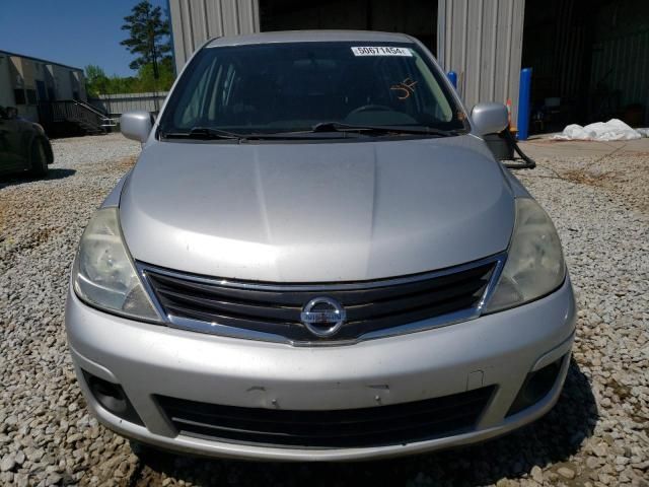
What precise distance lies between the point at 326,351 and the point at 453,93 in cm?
171

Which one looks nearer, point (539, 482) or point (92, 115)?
point (539, 482)

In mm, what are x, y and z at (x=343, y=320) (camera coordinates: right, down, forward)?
(49, 200, 1328)

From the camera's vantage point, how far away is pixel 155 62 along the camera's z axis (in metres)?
53.0

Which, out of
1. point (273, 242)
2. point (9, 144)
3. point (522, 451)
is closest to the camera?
point (273, 242)

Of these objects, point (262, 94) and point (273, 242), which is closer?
point (273, 242)

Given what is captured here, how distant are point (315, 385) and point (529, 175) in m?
6.24

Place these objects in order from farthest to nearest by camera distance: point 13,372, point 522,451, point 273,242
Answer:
point 13,372 → point 522,451 → point 273,242

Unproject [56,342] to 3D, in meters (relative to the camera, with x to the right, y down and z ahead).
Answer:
(-1.39, 0.51, 2.64)

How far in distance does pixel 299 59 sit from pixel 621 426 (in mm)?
2140

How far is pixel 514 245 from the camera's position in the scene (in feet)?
5.01

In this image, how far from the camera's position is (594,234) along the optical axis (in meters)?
4.11

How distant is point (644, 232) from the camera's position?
412 cm

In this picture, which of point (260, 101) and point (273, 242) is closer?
point (273, 242)

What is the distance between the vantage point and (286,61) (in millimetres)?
2580

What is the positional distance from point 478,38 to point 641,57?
690 cm

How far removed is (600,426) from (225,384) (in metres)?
1.45

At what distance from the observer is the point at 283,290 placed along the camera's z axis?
4.42 ft

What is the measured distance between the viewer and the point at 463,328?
1.36 m

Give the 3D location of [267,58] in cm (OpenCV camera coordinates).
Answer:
(-29, -95, 261)

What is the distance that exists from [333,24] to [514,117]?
9.50m

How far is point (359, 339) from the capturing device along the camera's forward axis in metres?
1.33

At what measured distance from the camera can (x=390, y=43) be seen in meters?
2.75
